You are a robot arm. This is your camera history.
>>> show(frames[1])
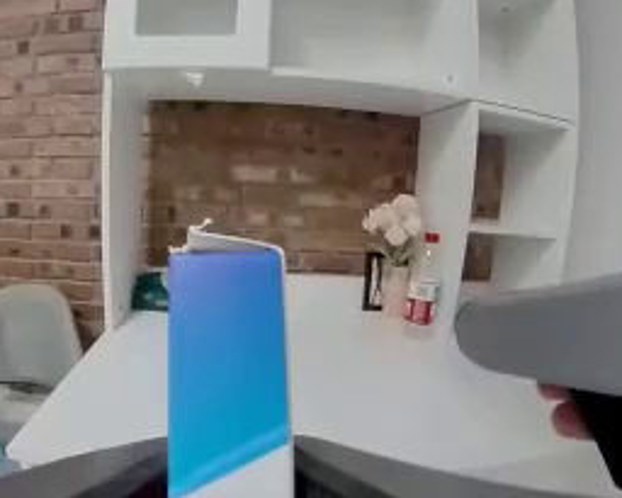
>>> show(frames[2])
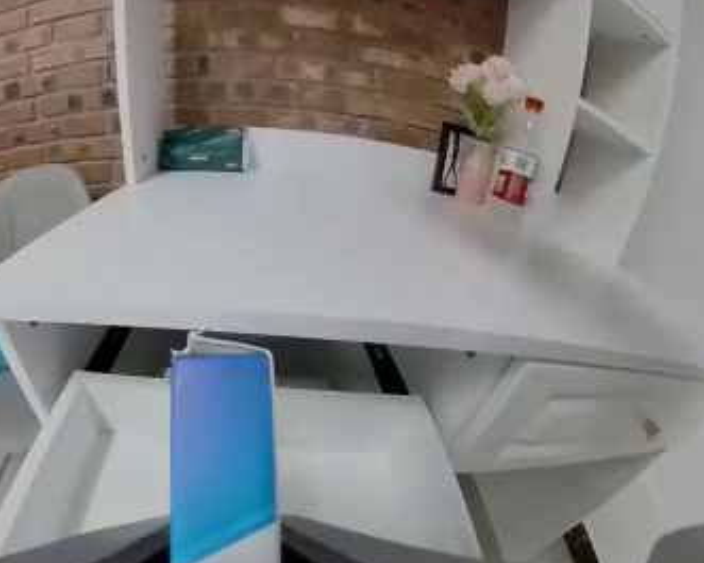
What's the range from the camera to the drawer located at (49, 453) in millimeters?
around 145 millimetres
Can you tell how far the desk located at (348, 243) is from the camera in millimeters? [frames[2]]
around 296 millimetres
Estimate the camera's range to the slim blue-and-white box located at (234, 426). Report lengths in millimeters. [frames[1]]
around 60 millimetres
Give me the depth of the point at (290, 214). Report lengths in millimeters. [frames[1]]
around 1000 millimetres
